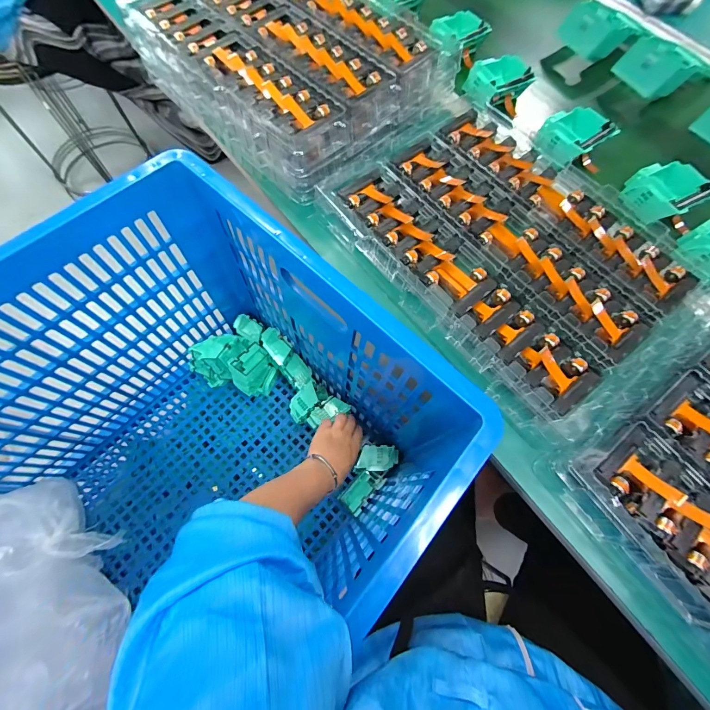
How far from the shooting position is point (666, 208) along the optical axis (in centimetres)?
42.5

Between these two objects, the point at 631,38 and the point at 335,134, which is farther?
the point at 631,38

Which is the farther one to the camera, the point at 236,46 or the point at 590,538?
the point at 236,46

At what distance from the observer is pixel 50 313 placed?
0.40 metres

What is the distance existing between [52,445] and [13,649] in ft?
0.87

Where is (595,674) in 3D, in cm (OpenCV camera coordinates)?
(30.3, 40.2, 42.9)

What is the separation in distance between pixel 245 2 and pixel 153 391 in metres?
0.64

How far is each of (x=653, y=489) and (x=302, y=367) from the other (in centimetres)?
51.0

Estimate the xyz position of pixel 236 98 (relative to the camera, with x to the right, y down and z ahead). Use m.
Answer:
(-0.137, -0.296, 0.394)

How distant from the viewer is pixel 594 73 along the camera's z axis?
0.57 meters

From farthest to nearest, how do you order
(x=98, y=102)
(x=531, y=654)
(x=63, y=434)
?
1. (x=98, y=102)
2. (x=63, y=434)
3. (x=531, y=654)

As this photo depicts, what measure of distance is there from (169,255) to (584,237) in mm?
527

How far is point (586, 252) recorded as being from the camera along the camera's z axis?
0.37m

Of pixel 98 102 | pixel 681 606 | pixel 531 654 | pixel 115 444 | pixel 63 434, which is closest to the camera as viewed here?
pixel 681 606

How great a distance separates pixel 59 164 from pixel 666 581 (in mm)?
1996

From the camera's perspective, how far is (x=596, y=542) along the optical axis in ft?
1.04

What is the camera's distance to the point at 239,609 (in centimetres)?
22.6

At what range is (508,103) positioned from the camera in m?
0.52

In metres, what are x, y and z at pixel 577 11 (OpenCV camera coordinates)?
(0.364, -0.563, 0.558)

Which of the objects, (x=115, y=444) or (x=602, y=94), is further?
(x=115, y=444)

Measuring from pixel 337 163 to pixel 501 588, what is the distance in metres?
0.67

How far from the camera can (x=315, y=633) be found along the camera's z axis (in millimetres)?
222

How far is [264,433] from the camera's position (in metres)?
0.68
